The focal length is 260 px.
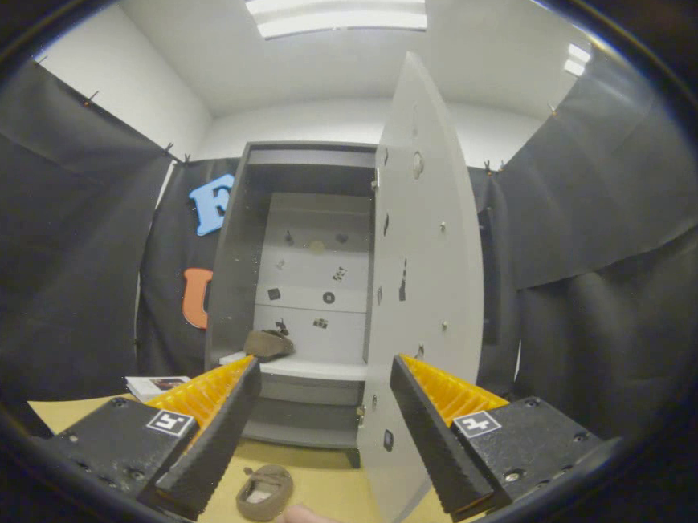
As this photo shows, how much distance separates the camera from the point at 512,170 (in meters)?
1.091

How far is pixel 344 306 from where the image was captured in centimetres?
79.5

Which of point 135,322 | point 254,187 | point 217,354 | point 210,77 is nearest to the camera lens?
point 217,354

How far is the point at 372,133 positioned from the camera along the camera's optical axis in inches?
71.07

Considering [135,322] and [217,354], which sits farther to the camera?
[135,322]

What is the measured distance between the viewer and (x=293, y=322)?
772 mm

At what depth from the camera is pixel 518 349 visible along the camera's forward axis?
37.44 inches

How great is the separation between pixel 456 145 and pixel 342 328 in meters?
0.687

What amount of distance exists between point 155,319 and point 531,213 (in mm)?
1859

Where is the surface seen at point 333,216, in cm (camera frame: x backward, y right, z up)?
(-88.5, -5.1, 18.0)

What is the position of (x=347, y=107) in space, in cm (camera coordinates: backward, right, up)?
(-193.4, 2.5, 158.2)

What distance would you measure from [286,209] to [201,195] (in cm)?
69.1

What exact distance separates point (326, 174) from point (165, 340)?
107.4 cm

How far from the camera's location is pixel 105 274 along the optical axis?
0.773 meters

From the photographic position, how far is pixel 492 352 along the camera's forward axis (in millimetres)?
966

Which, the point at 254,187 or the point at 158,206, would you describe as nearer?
the point at 254,187

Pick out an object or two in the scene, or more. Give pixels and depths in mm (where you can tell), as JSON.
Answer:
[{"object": "grey shoe cabinet", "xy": [300, 166], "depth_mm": 645}, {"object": "tan floor", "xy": [316, 464]}, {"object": "small white booklet", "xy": [155, 385], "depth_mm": 589}]

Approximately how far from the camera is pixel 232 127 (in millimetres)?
1920
